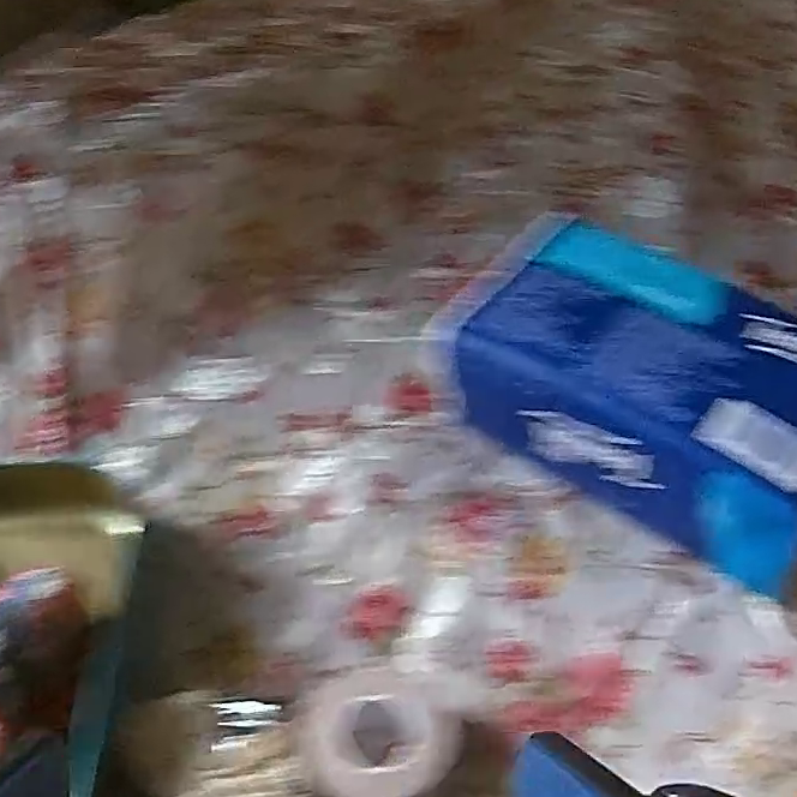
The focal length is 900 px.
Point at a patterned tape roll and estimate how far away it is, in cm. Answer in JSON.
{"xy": [378, 733], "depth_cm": 29.3}
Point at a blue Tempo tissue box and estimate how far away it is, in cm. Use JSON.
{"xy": [691, 403], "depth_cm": 28.5}
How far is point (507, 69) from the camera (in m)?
0.538
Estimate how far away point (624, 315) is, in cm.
31.3
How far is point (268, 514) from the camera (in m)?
0.368
